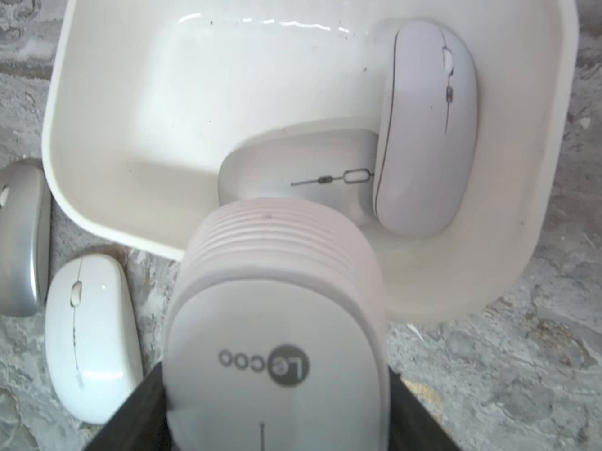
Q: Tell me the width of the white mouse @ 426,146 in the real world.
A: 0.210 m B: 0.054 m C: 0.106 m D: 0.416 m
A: B: 0.054 m
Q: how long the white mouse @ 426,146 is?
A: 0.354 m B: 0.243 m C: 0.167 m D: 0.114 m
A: D: 0.114 m
